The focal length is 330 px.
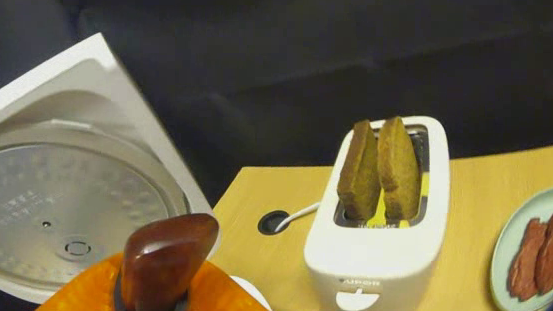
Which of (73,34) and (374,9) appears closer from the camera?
(374,9)

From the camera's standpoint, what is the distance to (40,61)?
0.497m

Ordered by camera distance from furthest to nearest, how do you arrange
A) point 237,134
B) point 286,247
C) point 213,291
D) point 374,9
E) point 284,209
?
point 237,134, point 284,209, point 286,247, point 374,9, point 213,291

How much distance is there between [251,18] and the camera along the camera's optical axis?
47.3 cm

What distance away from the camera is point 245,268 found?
46.4 cm

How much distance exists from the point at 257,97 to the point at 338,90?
0.152 m

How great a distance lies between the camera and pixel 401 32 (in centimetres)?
41.1

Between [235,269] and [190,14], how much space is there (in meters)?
0.484

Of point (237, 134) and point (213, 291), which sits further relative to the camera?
point (237, 134)

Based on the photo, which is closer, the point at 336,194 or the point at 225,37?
the point at 336,194

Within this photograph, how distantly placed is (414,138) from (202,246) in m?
0.297

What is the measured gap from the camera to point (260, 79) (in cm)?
54.8

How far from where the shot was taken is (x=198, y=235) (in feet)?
0.290

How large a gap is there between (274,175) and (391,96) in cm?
27.0

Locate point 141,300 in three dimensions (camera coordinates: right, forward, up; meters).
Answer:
(-0.038, 0.089, -0.055)

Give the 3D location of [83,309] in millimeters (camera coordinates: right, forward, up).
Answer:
(-55, 81, -61)

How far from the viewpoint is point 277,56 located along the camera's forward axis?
1.664 feet

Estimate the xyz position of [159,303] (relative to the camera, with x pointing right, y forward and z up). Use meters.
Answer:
(-0.033, 0.091, -0.057)

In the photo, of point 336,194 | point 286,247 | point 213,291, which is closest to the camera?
point 213,291

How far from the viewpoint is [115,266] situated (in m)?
0.111

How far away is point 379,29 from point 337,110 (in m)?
0.172

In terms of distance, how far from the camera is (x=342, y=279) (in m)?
0.241

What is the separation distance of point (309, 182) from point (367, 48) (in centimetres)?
27.1
